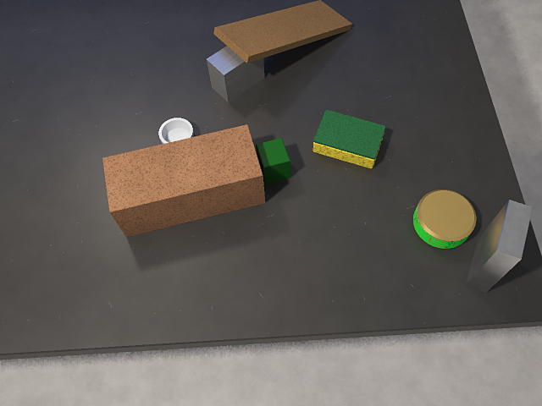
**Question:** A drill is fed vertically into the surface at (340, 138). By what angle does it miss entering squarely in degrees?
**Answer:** 0

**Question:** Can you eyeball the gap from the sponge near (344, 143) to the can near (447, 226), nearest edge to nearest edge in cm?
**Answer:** 9

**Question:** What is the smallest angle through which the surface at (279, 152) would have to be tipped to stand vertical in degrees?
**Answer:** 90

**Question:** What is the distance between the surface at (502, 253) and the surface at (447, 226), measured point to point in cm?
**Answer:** 13

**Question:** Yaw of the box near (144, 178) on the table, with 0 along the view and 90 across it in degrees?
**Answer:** 79

